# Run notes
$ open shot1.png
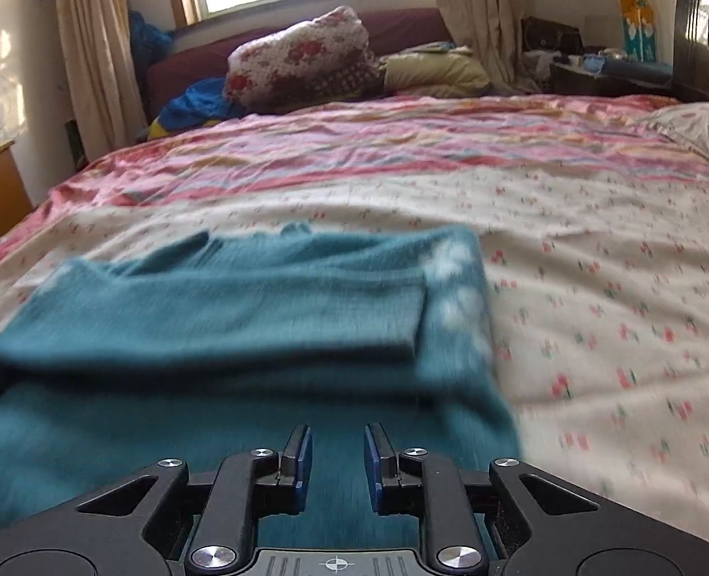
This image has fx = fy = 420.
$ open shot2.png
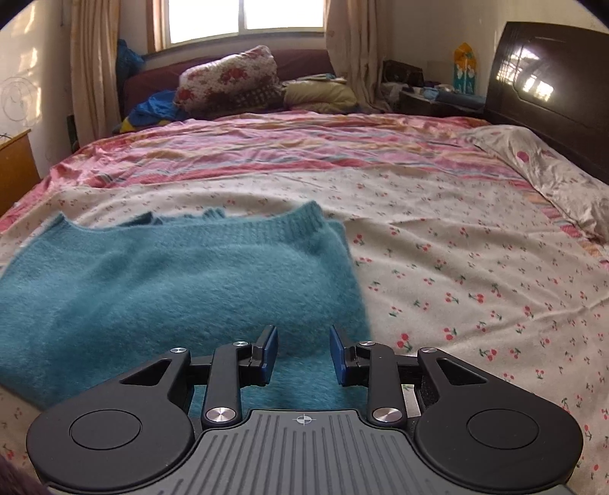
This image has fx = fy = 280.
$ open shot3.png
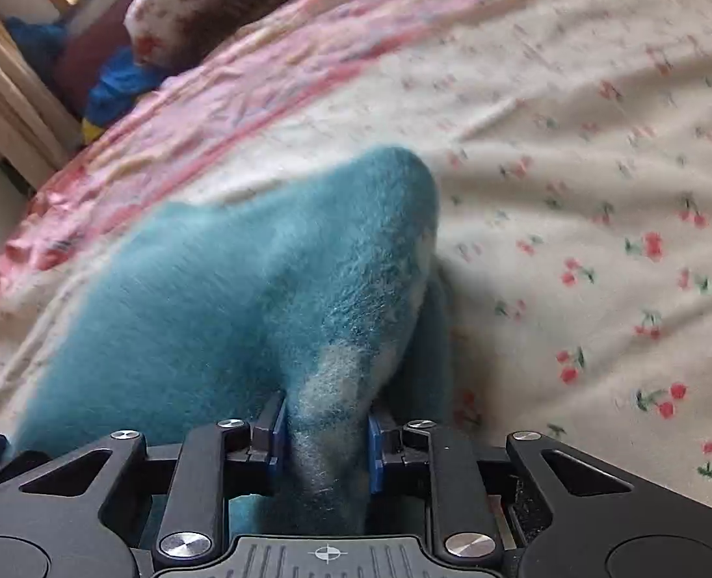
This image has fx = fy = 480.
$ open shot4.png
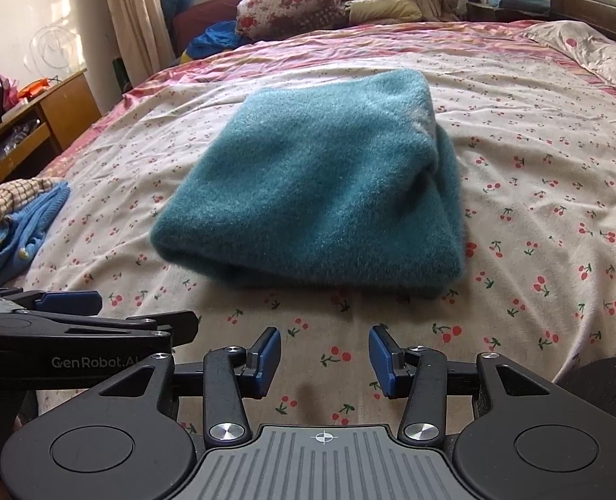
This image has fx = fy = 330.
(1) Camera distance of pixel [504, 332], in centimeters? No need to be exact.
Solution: Estimated at 18 cm.
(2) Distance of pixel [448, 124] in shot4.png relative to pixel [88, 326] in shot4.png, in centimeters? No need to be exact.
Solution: Best guess: 38 cm.
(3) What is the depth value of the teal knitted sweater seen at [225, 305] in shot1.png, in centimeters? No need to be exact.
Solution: The depth is 27 cm.
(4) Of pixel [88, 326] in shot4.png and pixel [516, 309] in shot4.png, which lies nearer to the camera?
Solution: Pixel [88, 326] in shot4.png, by the look of it.
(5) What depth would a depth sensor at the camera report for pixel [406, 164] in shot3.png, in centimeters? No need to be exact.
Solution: Approximately 18 cm.
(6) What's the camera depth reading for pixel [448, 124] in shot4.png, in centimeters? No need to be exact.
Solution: Close to 34 cm.
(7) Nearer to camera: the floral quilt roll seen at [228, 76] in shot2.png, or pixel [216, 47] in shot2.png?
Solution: The nearer one is the floral quilt roll seen at [228, 76] in shot2.png.
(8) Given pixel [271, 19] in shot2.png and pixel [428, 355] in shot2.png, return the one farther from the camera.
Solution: I'd go with pixel [271, 19] in shot2.png.
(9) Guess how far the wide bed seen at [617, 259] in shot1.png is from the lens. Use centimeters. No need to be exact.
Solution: Roughly 32 cm.
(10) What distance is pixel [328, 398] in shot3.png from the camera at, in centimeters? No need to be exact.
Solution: 12 cm.
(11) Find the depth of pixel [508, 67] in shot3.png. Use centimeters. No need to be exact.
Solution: 33 cm.
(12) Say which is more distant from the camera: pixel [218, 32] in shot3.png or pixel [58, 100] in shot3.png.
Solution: Pixel [58, 100] in shot3.png is further away.
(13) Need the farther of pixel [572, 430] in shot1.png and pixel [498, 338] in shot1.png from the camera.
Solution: I'd go with pixel [498, 338] in shot1.png.
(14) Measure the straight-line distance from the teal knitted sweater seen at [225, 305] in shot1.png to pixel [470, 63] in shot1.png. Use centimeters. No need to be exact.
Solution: Estimated: 148 cm.
